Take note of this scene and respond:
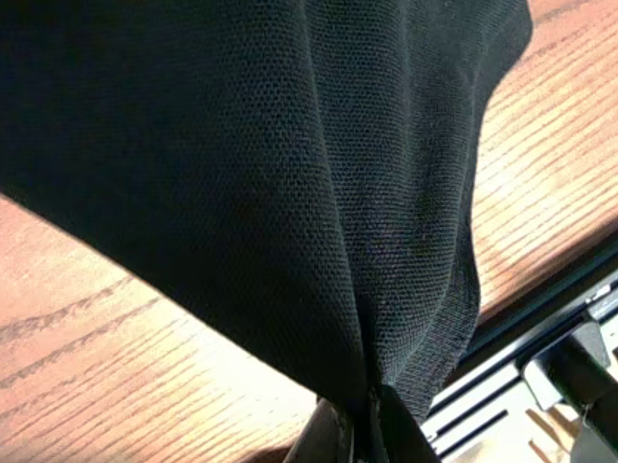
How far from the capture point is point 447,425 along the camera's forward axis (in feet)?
0.81

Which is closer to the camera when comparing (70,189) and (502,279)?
(70,189)

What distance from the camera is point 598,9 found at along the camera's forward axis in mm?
169

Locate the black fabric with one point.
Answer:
[255, 165]

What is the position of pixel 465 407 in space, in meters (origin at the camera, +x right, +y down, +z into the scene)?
(0.082, 0.093, 0.242)

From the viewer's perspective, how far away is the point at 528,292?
0.23 m

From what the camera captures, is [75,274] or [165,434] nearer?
[75,274]

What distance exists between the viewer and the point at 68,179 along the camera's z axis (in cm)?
14.3

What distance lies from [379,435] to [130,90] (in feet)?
0.36

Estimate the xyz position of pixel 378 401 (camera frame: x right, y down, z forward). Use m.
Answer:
(0.012, 0.030, 0.082)

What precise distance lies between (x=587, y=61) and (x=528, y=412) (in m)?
0.19

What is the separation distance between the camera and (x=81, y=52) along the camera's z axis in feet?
0.45

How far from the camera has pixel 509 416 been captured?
252mm

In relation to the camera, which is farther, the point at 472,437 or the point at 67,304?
the point at 472,437

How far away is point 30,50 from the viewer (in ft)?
0.45

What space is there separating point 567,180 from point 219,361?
17.3cm

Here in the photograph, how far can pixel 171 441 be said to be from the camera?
224 millimetres

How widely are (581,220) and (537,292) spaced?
4.2cm
